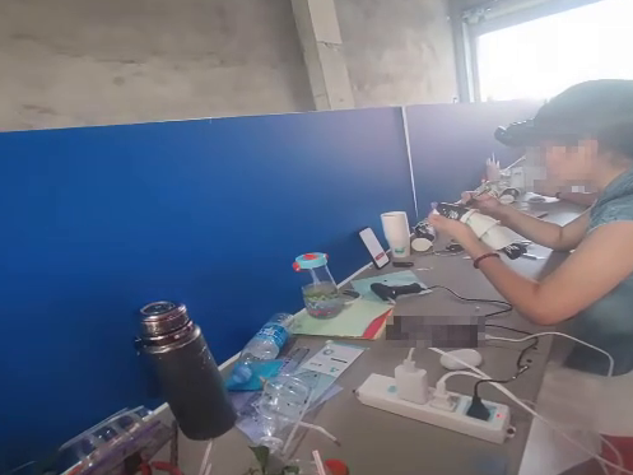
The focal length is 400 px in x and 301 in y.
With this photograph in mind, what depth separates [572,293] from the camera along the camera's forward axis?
724 millimetres

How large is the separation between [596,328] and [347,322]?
47.9 cm

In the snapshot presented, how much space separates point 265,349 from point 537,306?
513mm

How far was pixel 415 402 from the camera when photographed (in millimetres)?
555

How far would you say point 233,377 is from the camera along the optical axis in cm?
67.6

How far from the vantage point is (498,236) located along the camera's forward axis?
3.064 feet

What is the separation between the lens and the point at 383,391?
23.08 inches

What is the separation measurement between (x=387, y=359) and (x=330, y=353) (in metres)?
0.105

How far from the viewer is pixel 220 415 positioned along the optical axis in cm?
58.6

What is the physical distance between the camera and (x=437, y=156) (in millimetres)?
1639

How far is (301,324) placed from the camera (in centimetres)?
89.5

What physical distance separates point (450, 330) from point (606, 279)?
0.284 meters

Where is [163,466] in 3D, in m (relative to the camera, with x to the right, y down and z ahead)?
(-0.206, 0.410, 0.534)

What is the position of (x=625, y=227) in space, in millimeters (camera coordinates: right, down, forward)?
(484, -20, 660)

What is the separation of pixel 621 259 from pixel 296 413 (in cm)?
60.1

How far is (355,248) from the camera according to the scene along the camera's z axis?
1.177 m

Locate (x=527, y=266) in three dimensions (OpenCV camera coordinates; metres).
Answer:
(0.539, 0.100, 1.067)

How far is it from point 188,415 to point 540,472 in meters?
1.143
